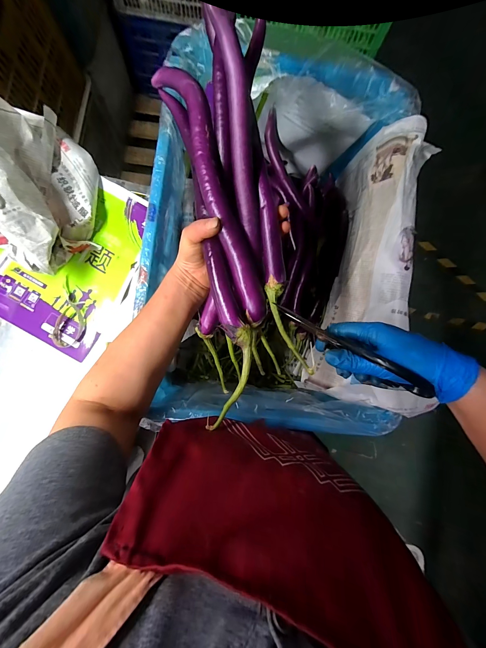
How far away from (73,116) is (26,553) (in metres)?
1.16

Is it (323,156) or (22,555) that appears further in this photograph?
(323,156)

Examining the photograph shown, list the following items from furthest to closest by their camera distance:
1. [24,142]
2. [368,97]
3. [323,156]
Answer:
[323,156] → [368,97] → [24,142]

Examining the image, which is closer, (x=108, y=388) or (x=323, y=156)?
(x=108, y=388)

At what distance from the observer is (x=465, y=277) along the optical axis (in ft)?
4.56

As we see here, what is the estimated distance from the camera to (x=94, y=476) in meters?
0.22

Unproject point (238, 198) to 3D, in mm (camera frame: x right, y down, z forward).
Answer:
(-5, -140, 288)

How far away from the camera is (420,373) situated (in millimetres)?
238

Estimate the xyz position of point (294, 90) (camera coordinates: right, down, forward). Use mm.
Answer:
(91, -410, 454)

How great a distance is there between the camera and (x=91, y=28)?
0.88 m

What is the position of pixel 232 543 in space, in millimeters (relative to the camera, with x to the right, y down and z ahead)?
(-7, 141, 167)

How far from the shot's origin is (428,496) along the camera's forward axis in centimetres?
122.5

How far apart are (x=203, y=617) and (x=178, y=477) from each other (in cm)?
7.8

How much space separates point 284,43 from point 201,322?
0.48 meters

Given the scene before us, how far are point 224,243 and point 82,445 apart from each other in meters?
0.24

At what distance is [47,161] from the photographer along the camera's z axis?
43.1 cm

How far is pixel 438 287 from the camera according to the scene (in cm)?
137.1

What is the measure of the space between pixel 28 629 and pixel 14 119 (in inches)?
23.71

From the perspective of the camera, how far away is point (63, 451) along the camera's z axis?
222 millimetres

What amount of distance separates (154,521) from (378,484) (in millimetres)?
1418

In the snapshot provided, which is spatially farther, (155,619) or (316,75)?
(316,75)

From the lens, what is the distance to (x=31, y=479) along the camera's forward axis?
19.7cm

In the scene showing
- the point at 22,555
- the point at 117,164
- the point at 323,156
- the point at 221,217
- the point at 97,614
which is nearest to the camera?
the point at 97,614
